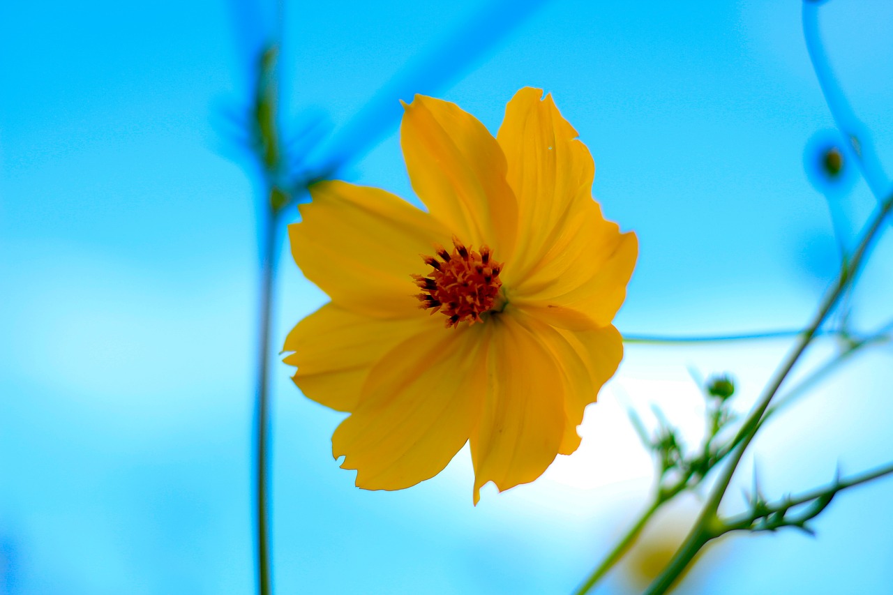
the yellow flower breadth: 5.6 centimetres
distance the flower petal near 541,171 to the flower disc floret near 460,283: 2.1 centimetres
depth of the yellow flower: 15.2 centimetres
the flower disc floret width, estimated: 1.2 centimetres
camera depth of the flower disc floret: 15.1 centimetres
